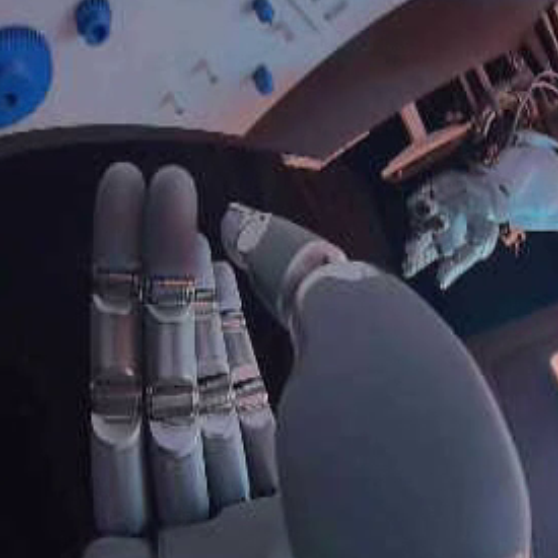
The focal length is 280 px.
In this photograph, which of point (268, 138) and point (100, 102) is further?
point (268, 138)

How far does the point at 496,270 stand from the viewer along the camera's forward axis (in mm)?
2048

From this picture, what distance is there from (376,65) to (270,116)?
0.177 m

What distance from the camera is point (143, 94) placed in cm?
21.2

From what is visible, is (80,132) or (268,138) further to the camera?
(268,138)

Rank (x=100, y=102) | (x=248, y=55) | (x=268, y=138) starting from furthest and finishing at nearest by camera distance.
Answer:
(x=268, y=138) > (x=248, y=55) > (x=100, y=102)

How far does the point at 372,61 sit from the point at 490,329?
2.668 m

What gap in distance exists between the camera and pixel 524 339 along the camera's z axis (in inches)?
69.24

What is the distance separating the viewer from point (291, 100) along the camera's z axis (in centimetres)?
37.1

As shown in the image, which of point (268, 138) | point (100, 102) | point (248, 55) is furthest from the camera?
point (268, 138)

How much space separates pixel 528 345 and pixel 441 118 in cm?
173.7

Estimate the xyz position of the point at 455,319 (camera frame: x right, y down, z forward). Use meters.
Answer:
(1.798, 0.279, 2.398)

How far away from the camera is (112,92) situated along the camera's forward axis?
0.188 m

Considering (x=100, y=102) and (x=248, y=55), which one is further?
(x=248, y=55)

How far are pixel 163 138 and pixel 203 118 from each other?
0.051 m

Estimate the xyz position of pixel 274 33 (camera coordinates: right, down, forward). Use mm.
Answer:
(-7, -194, 233)

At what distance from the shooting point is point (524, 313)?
184.2 cm

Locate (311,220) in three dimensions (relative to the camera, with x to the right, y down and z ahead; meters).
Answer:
(0.158, -0.235, 1.339)

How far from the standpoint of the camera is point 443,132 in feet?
4.232

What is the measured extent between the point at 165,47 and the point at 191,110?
93 millimetres

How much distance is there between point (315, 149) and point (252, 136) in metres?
0.254

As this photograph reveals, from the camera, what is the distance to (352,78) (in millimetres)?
381

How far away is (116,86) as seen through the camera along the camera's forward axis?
185mm
